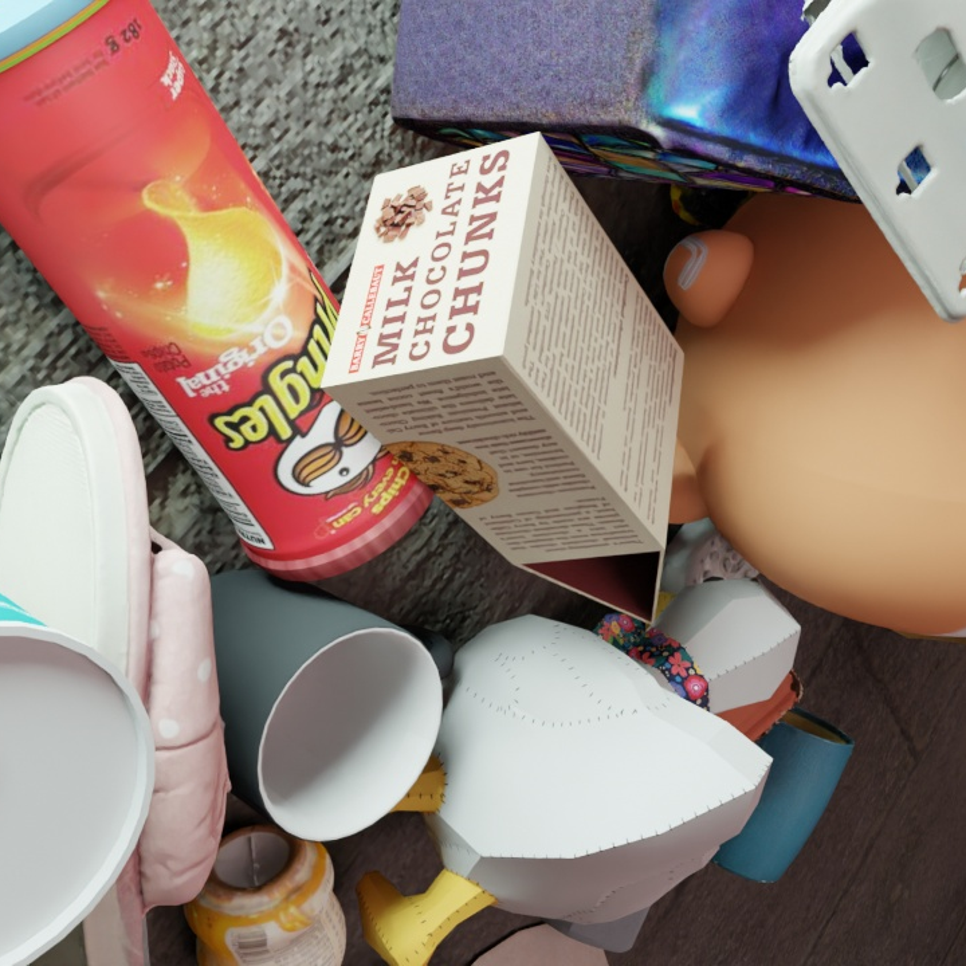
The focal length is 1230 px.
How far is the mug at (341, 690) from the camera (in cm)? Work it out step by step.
Edge pixels: (308, 587), (308, 840)
Real size ≈ 10.3 cm
Size in pixels = 840 - 587 = 253 px
Distance from the camera = focal length × real size / size in pixels = 1230 × 10.3 / 253 = 50.1 cm
